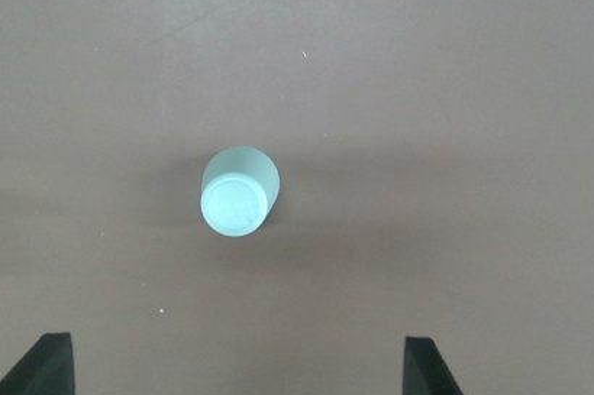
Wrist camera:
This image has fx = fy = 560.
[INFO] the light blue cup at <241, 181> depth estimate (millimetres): 465
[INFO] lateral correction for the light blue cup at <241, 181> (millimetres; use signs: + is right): -20
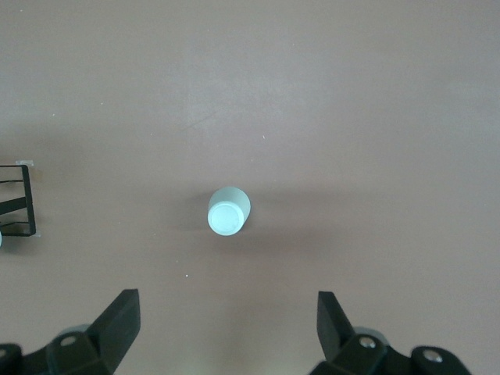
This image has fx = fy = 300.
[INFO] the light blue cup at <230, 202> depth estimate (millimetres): 467
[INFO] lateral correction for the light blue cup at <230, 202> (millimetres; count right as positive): -20
